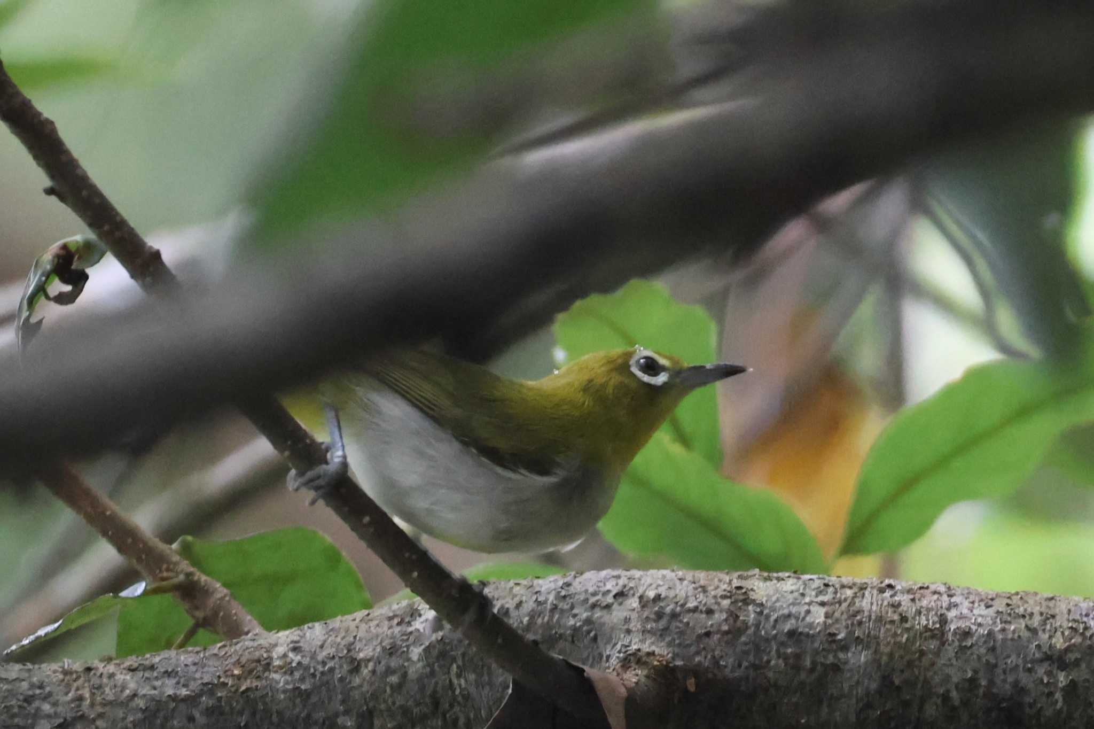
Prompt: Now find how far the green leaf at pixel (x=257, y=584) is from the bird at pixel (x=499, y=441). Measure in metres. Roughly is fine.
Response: 0.05 m.

